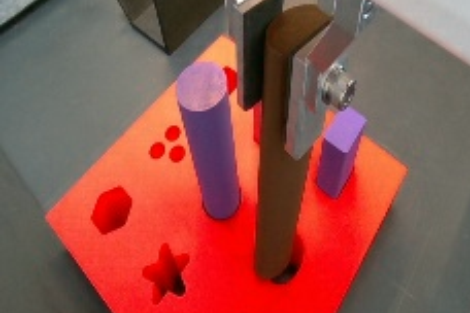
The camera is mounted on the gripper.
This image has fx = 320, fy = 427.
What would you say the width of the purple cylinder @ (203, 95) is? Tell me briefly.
Width-wise, the purple cylinder @ (203, 95) comes in at 2.7 cm.
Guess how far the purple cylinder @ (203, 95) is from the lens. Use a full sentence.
Along the camera's viewing axis, the purple cylinder @ (203, 95) is 19.5 cm out.
